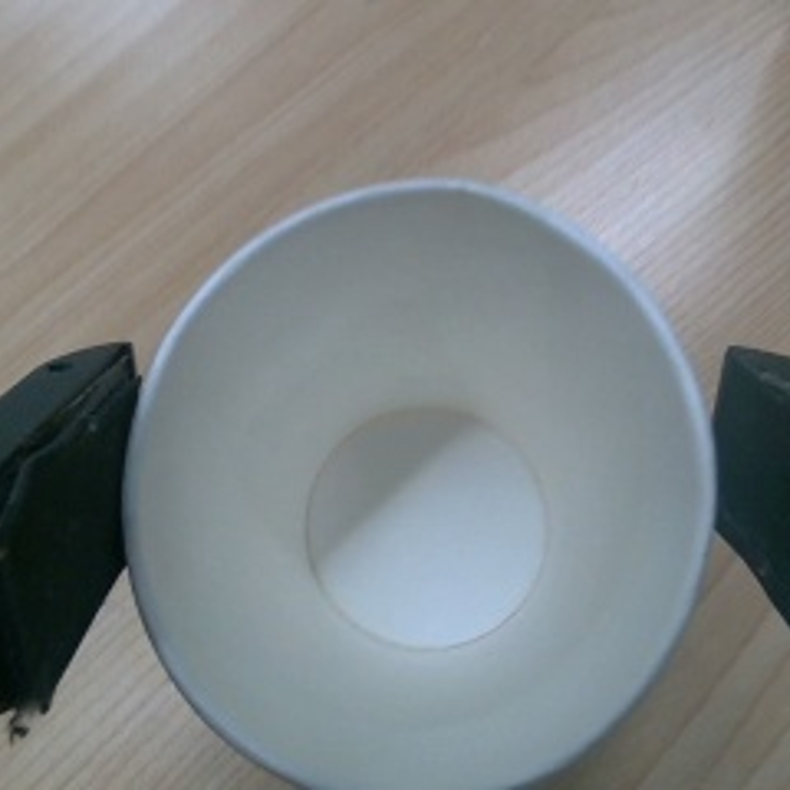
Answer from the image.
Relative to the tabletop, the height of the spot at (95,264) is 0.0 in.
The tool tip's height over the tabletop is 2.2 in.
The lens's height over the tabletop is 6.4 in.
